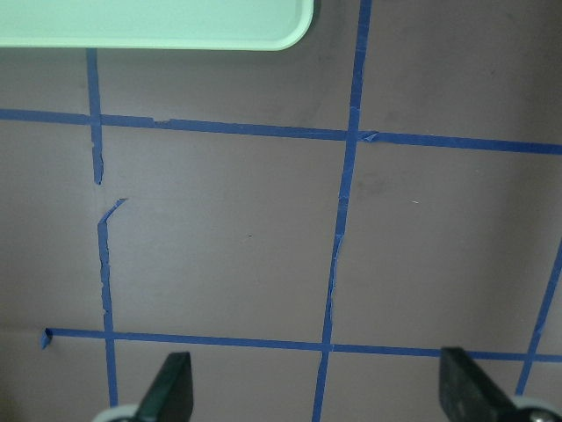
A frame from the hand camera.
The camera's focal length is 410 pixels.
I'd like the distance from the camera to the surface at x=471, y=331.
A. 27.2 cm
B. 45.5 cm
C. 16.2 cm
B
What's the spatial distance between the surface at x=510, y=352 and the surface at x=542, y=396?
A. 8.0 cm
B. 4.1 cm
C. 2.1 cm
A
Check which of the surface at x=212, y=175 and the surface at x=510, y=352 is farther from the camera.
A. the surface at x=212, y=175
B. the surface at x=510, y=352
B
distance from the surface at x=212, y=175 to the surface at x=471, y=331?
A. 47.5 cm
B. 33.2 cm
B
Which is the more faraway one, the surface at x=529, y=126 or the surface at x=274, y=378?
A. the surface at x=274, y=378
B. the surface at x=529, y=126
A
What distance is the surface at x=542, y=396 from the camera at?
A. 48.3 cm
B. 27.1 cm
A
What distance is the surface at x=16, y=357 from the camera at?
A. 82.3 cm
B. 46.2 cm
B
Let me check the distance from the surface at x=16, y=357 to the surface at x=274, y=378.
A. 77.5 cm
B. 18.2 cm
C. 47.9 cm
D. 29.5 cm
D
